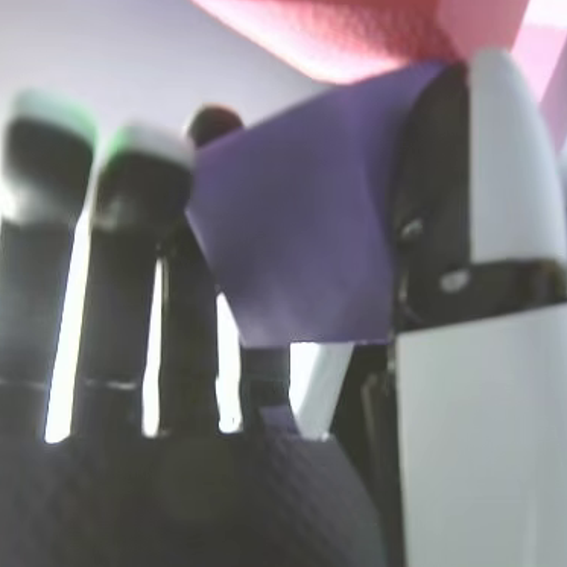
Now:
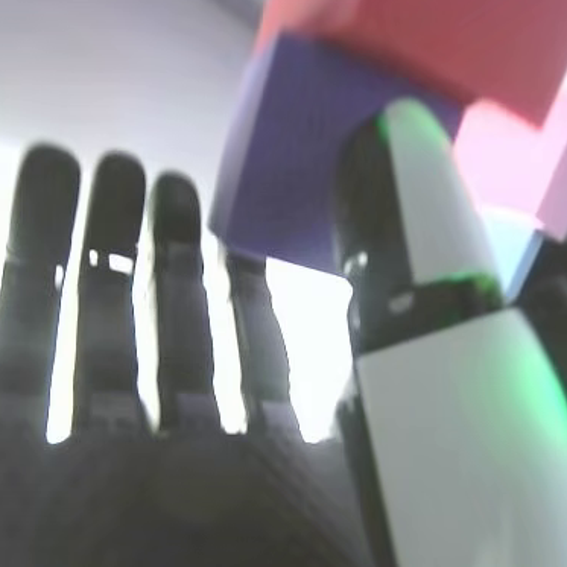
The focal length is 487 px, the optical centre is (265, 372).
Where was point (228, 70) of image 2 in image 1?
[168, 14]
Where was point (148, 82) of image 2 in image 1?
[74, 30]
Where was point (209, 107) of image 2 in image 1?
[148, 57]
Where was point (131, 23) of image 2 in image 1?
out of view
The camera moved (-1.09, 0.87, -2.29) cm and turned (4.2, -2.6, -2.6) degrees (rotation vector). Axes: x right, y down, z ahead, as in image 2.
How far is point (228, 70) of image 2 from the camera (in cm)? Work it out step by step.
Match in image 1: (168, 14)
Lens distortion: too large to triangulate
Depth ≈ 31.5 cm
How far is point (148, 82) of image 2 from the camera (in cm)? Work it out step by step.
Match in image 1: (74, 30)
Lens distortion: too large to triangulate
Depth ≈ 28.8 cm
